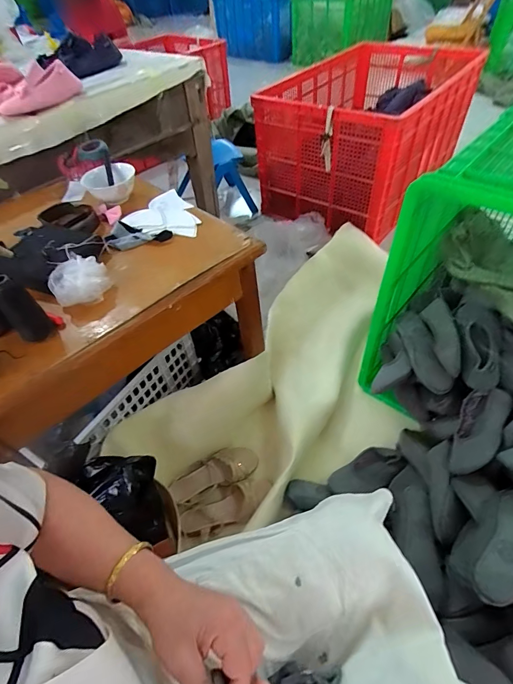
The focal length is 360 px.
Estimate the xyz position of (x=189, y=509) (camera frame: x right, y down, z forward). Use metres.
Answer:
(-0.171, 0.423, 0.907)

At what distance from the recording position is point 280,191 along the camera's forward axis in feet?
5.665

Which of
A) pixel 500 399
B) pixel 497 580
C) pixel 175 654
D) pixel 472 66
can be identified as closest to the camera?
pixel 175 654

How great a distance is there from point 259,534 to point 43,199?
99.3 centimetres

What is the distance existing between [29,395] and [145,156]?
957 mm

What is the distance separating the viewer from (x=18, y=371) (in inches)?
21.25

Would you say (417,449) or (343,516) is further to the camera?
(417,449)

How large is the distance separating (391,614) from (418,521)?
0.325m

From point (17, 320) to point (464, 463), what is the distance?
884 mm

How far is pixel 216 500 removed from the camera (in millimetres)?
924

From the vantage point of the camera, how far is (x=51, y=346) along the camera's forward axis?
560mm

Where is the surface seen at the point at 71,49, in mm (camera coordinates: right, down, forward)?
(-619, -979, 1201)

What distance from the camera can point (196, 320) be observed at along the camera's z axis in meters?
0.698

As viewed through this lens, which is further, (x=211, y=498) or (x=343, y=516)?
(x=211, y=498)

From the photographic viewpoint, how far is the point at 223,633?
1.030 feet

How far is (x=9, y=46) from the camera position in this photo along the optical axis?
5.499 feet

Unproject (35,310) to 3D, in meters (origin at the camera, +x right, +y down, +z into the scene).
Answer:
(-0.350, -0.050, 0.568)

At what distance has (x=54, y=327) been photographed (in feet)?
1.928

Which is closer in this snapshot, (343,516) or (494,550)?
(343,516)

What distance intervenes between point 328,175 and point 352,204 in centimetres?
15.8

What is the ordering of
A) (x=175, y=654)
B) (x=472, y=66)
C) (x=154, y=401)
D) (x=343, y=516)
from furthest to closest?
(x=472, y=66), (x=154, y=401), (x=343, y=516), (x=175, y=654)

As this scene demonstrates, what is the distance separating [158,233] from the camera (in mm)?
746

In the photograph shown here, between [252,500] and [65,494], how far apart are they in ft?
1.945
